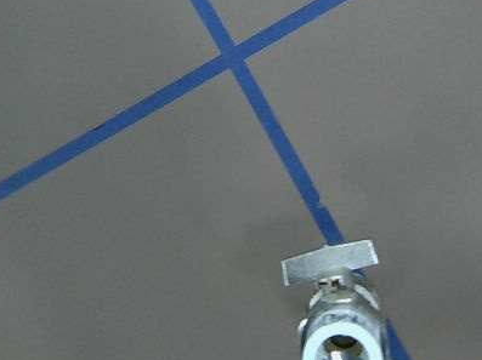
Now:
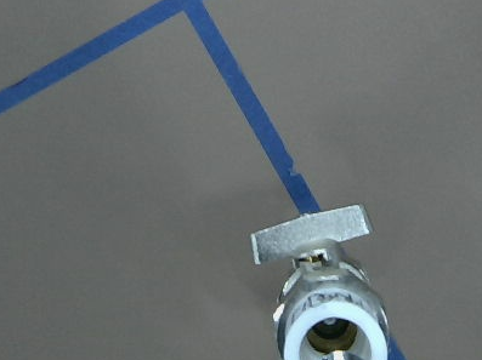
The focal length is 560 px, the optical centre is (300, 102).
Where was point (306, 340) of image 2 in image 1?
[322, 348]
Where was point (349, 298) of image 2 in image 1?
[354, 319]
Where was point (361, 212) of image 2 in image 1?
[371, 246]
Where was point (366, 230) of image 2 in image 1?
[375, 261]
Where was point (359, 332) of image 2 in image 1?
[363, 346]
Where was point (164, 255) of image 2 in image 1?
[213, 271]
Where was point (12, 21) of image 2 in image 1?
[93, 77]
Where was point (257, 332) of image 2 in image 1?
[290, 337]
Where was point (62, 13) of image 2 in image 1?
[132, 71]
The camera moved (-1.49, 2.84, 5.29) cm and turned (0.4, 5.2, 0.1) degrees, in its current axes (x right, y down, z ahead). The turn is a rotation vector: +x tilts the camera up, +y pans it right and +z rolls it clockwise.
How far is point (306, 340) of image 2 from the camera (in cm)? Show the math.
Same point in image 1: (322, 348)
Lens distortion: small
Without the rotation = (322, 348) rotated by (-0.4, -5.2, -0.1) degrees = (272, 353)
Shift in x = 272 - 306 = -34 px
Pixels from centre = 272 - 300 = -28 px
Depth = (focal length × move right - pixels from centre × move ahead) / shift = (560 × (-1.49) - (-28) × 5.29) / (-34) = (-834.4 - (-148.12)) / (-34) = -686.28 / (-34) = 20.2 cm
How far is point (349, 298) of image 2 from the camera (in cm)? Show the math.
Same point in image 1: (354, 319)
Lens distortion: small
Without the rotation = (354, 319) rotated by (-0.4, -5.2, -0.1) degrees = (303, 322)
Shift in x = 303 - 349 = -46 px
Pixels from centre = 303 - 300 = 3 px
Depth = (focal length × move right - pixels from centre × move ahead) / shift = (560 × (-1.49) - 3 × 5.29) / (-46) = (-834.4 - 15.87) / (-46) = -850.27 / (-46) = 18.5 cm
